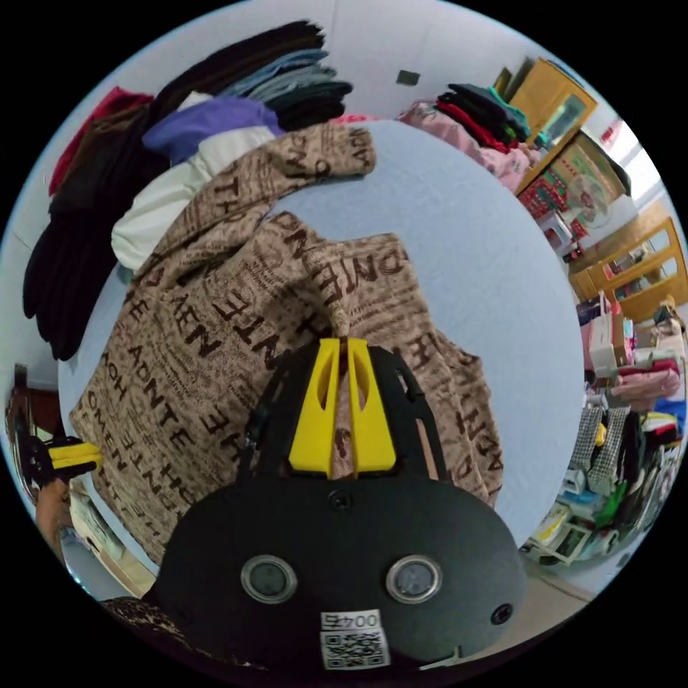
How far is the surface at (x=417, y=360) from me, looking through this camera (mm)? It's roughly 211 mm from the lens.
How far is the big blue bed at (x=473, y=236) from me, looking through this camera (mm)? It's roughly 263 mm from the lens.
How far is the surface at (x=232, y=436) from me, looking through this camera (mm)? It's roughly 185 mm from the lens.
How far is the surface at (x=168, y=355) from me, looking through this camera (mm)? It's roughly 189 mm from the lens.
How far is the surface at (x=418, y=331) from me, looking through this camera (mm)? It's roughly 215 mm from the lens.
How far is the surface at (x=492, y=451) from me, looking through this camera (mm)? It's roughly 196 mm from the lens.
